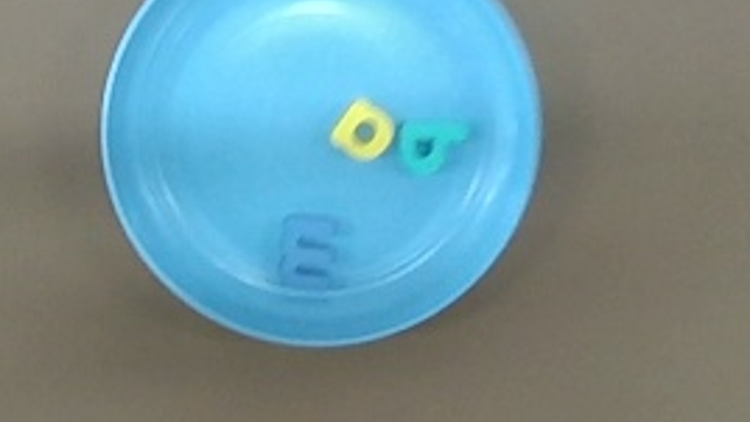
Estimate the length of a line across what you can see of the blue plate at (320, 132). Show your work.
Real size ≈ 19.7 cm
Edge pixels: (102, 131), (538, 131)
Apparent size = 538 - 102 = 436 px
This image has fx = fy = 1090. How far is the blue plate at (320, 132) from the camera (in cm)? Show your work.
Depth = focal length · real size / apparent size = 1090 · 19.7 / 436 = 49.2 cm
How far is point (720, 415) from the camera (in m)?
0.532
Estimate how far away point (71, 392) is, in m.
0.537
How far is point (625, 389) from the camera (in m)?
0.530
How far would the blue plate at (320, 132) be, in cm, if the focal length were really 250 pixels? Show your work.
Depth = focal length · real size / apparent size = 250 · 19.7 / 436 = 11.3 cm
